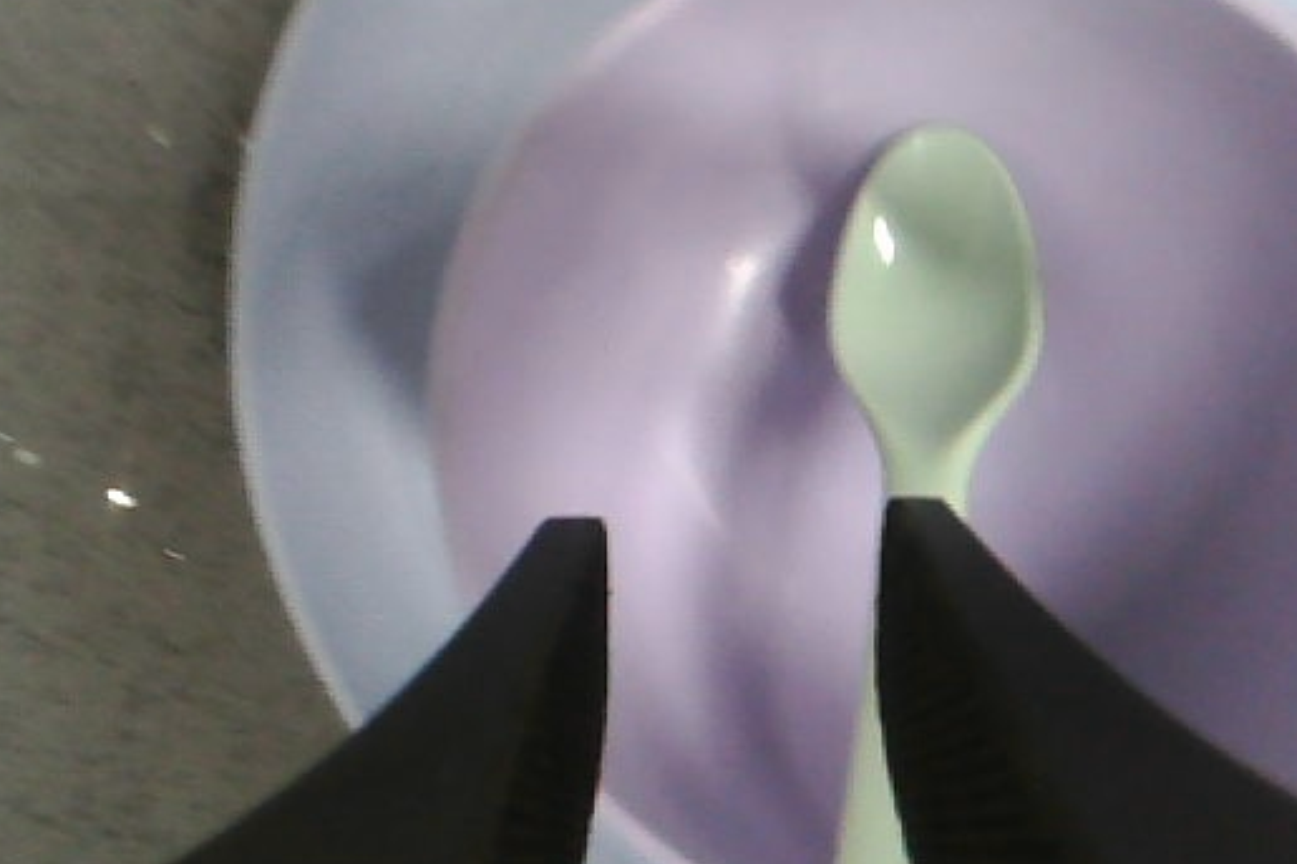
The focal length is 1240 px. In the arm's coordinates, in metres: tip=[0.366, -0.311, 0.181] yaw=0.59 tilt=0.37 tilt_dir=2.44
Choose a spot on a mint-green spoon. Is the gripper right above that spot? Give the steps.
Mint-green spoon: at (935, 316)
Spot straight below the gripper: (787, 439)
Error right in the image ≈ 0.023 m
Error up in the image ≈ 0.022 m
Image right, in the arm's axes = (cos(yaw), sin(yaw)) = (cos(0.59), sin(0.59)) = (0.831, 0.556)
Image up, in the arm's axes = (-sin(yaw), cos(yaw)) = (-0.556, 0.831)
Move = error right × image right + error up × image up = 0.023 × (0.831, 0.556) + 0.022 × (-0.556, 0.831) = (0.007, 0.031) m
Target = tip + move = (0.366, -0.311) + (0.007, 0.031) = (0.373, -0.280) m
Distance to move = √(0.007² + 0.031²) = 0.032 m
Lined up (within 0.02 m)? 0.032 ≥ 0.02, so no
